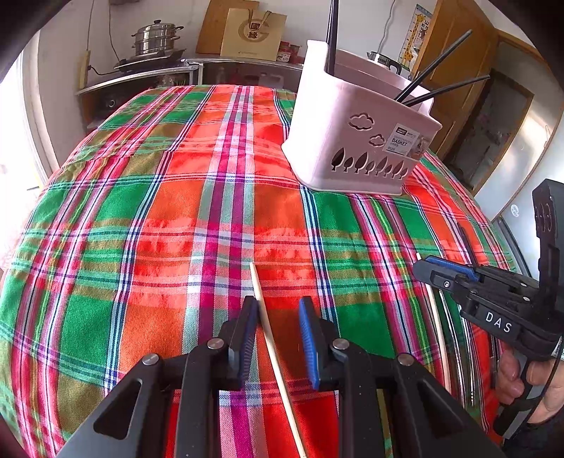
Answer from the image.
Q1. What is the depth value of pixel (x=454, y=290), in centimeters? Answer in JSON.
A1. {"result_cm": 11.9}

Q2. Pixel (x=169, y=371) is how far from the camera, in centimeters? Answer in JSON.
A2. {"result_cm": 6.2}

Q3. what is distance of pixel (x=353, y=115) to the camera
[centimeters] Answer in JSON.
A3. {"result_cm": 14.6}

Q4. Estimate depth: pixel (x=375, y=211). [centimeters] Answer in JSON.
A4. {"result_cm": 20.3}

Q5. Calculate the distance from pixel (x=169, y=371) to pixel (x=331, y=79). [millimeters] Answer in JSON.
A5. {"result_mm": 203}

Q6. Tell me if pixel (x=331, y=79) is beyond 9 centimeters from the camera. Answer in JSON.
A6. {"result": true}

